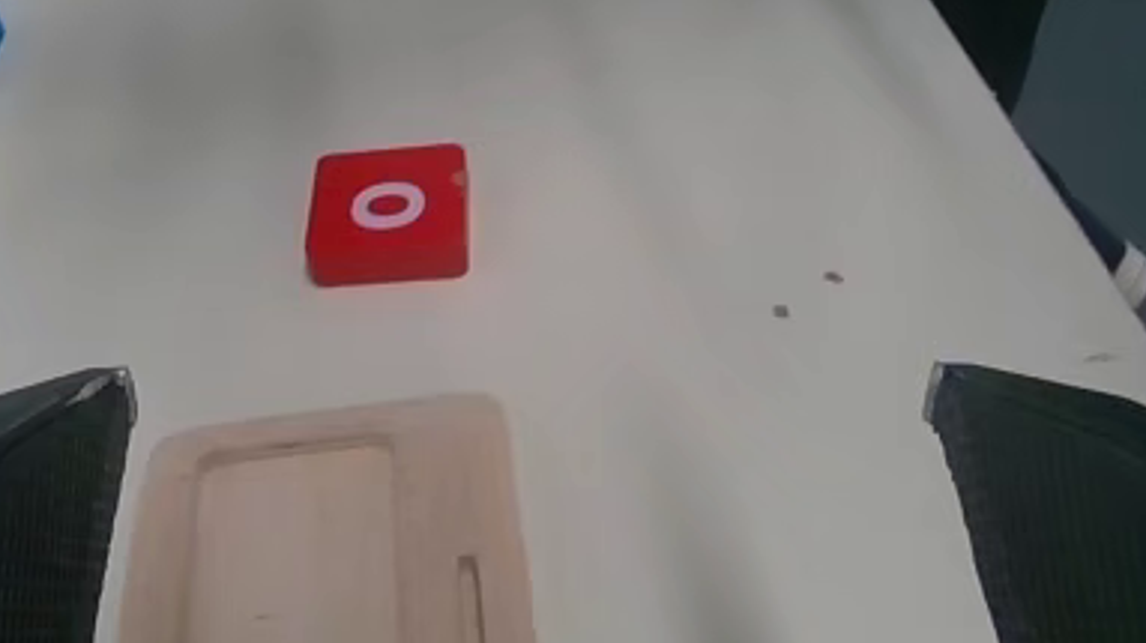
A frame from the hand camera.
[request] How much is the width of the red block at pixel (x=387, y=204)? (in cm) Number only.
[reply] 3.1
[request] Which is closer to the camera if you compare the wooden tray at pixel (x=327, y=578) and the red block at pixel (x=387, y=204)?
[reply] wooden tray
